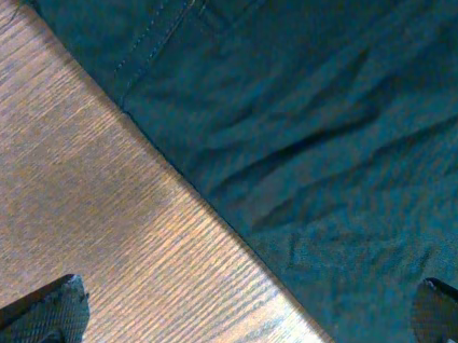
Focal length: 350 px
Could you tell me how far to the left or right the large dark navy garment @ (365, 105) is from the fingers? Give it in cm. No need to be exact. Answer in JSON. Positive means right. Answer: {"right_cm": 7}
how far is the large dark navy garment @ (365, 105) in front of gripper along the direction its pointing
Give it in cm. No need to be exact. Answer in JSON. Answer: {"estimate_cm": 13}
